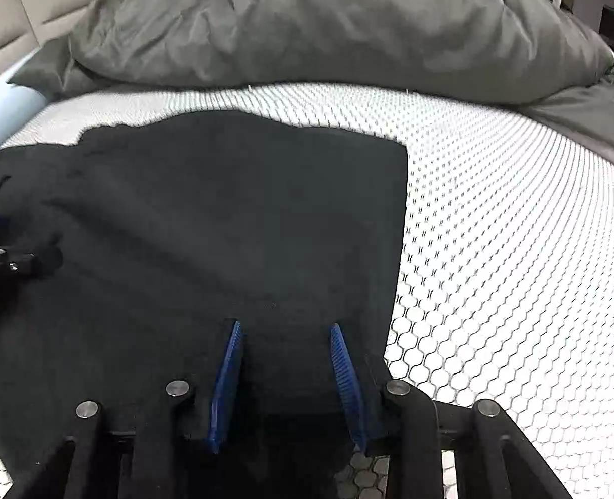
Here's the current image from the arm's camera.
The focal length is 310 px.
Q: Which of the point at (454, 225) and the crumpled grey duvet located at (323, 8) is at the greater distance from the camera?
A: crumpled grey duvet located at (323, 8)
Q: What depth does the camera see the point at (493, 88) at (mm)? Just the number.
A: 338
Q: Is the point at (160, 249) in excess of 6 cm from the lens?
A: yes
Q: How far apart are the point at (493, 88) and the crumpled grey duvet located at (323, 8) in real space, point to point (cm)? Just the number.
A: 26.0
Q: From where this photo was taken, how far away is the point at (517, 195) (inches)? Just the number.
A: 9.1
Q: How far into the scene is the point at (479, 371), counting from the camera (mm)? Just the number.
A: 140
